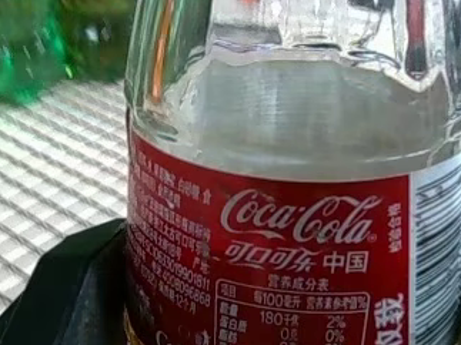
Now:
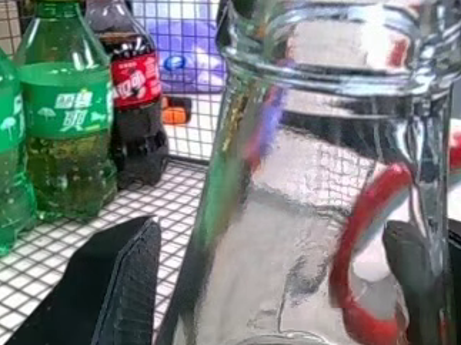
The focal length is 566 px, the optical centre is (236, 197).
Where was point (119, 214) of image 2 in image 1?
hidden
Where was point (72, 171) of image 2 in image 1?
[102, 24]
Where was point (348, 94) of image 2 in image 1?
out of view
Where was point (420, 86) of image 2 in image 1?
out of view
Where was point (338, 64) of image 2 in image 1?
out of view
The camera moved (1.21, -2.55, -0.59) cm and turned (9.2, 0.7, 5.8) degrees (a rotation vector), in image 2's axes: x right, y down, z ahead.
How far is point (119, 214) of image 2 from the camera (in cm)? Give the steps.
In image 1: hidden, so can't triangulate
Depth by eye ≈ 40.7 cm
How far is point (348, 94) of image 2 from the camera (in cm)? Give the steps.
In image 1: out of view, so can't triangulate
Depth by eye ≈ 7.3 cm
